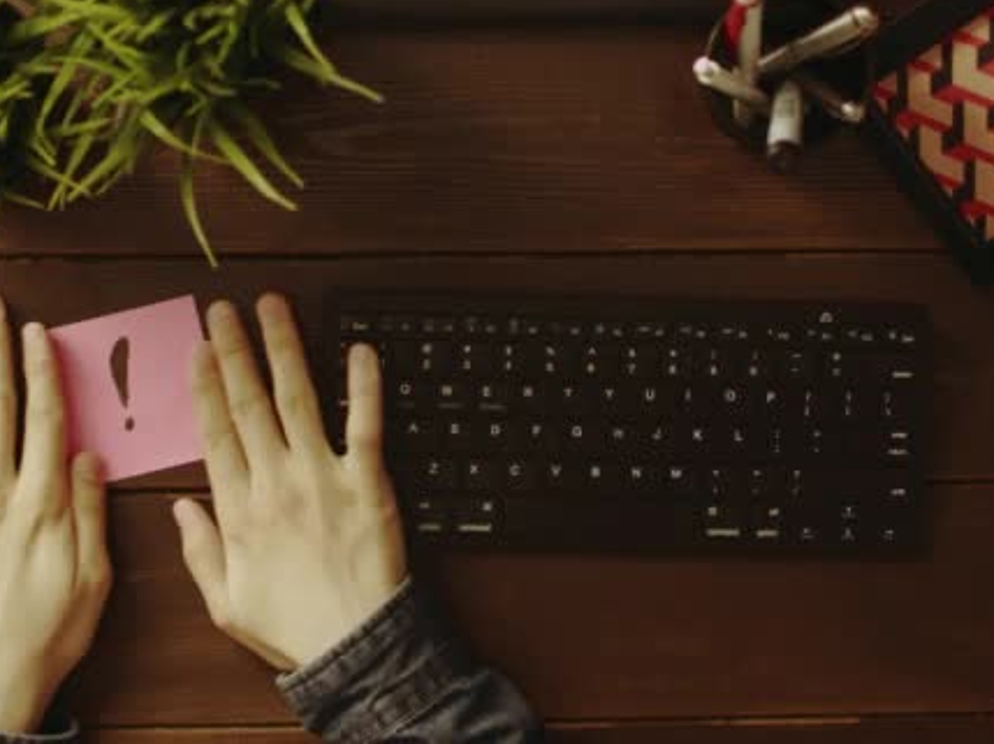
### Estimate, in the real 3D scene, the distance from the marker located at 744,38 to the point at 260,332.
approximately 26.8 cm

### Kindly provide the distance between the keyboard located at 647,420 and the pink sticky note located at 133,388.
approximately 24.4 cm

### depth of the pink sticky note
approximately 81.3 cm

